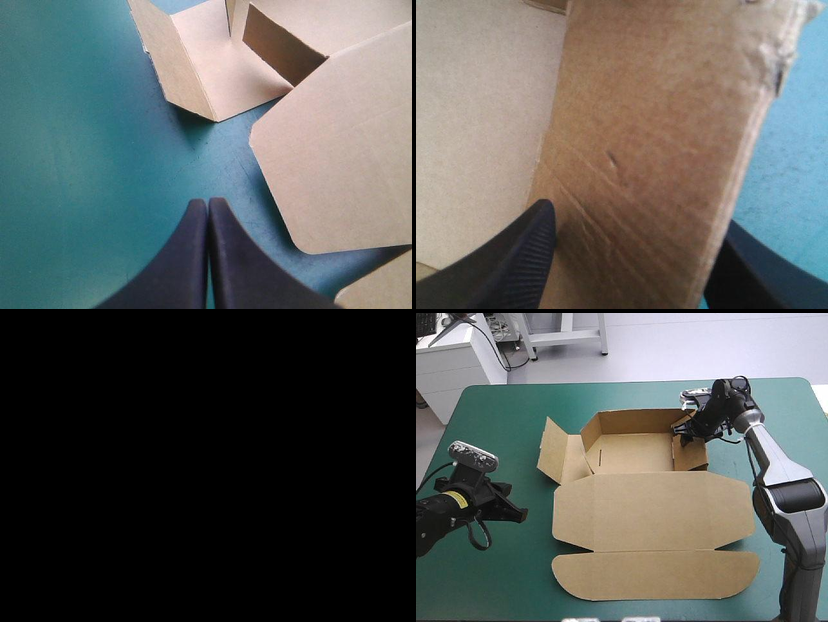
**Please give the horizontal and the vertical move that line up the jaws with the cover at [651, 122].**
It needs 0.7 centimetres to the right and 4.5 centimetres up.

